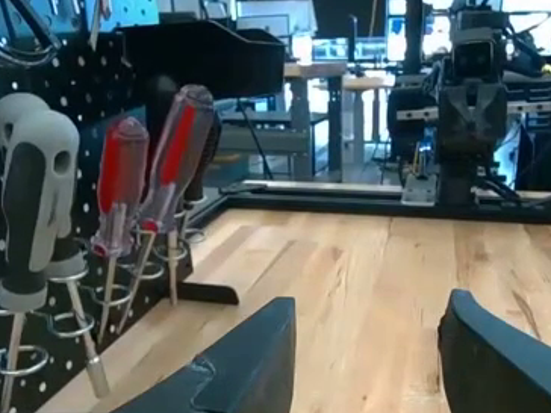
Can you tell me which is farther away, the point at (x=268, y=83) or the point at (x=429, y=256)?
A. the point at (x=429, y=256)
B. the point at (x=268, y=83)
A
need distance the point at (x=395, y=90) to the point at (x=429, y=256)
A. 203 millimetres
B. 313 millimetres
A
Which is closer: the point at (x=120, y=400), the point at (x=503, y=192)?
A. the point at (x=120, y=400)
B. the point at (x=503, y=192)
A
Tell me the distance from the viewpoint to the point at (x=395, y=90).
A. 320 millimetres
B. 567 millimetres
B
